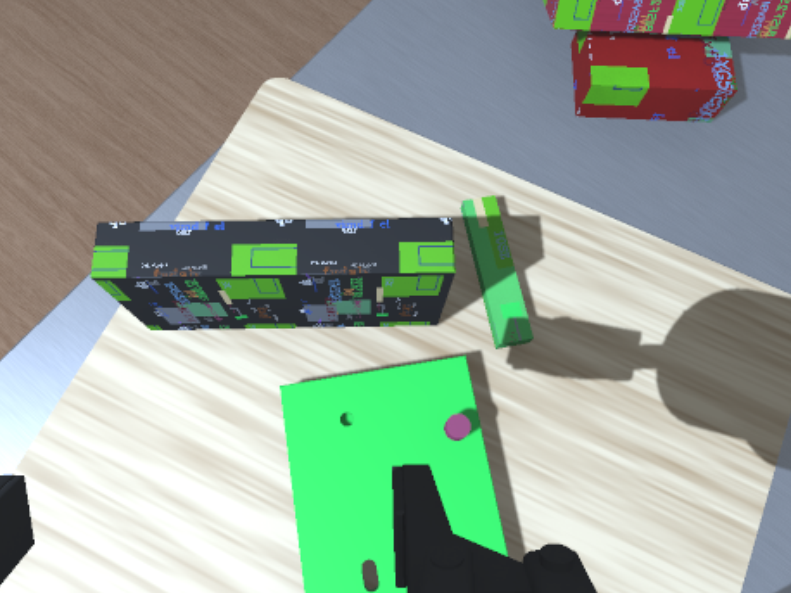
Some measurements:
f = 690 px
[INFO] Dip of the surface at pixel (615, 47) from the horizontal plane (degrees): 0°
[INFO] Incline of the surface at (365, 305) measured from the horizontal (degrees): 90°
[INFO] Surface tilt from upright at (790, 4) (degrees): 28°
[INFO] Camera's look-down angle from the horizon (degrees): 72°
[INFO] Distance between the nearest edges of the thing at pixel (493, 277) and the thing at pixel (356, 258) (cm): 2 centimetres
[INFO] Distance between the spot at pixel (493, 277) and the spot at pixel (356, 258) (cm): 10 centimetres
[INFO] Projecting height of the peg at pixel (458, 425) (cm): 1 centimetre
